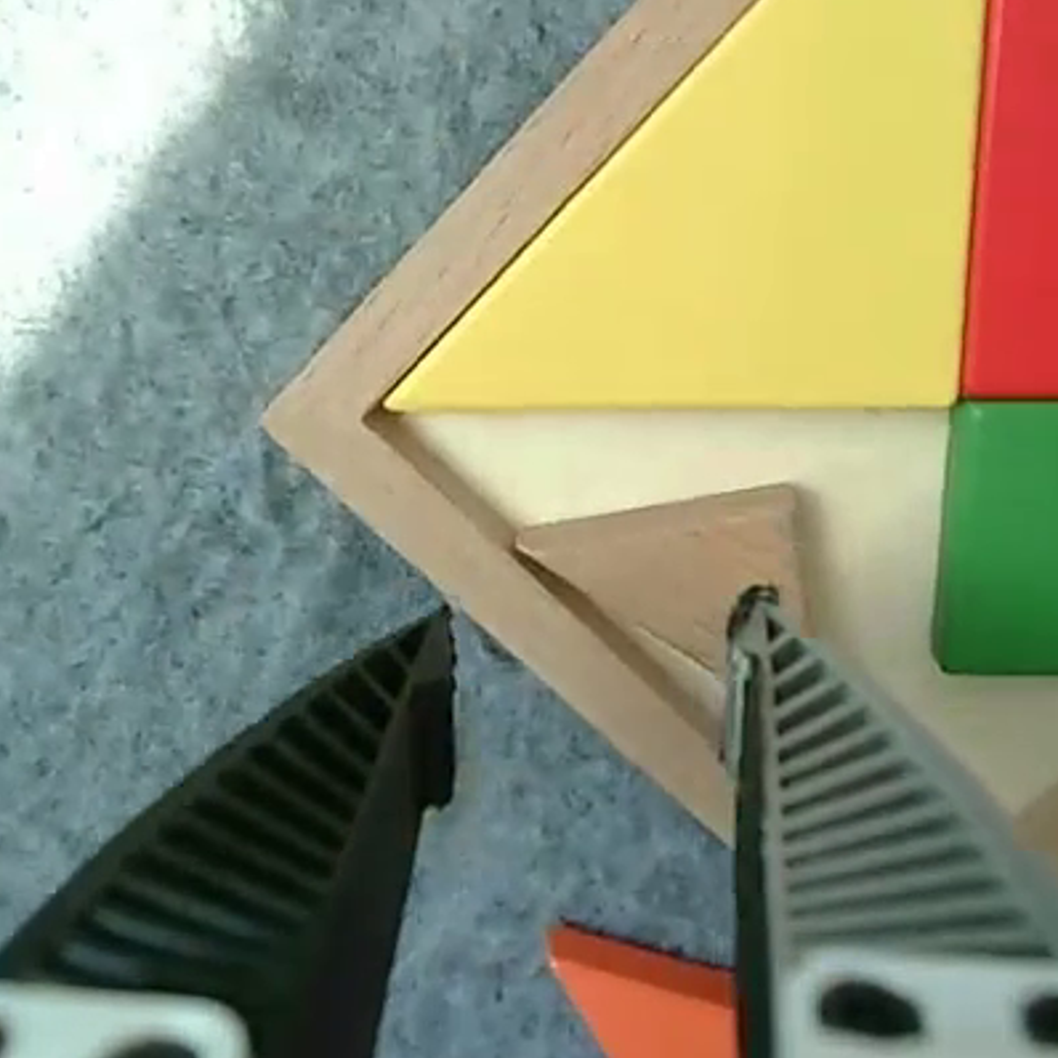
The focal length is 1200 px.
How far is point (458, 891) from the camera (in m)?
0.177
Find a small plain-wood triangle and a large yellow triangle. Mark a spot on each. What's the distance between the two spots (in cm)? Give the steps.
Small plain-wood triangle: pixel (668, 567), depth ≈ 15.1 cm
Large yellow triangle: pixel (764, 253), depth ≈ 13.6 cm
Gap in the image plane ≈ 3.8 cm
Depth gap = 15.1 − 13.6 = 1.5 cm
Straight-line distance = √(gap in the image plane² + depth gap²) = √(3.8² + 1.5²) = 4.1 cm
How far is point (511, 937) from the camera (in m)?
0.178
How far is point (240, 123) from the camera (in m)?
0.146
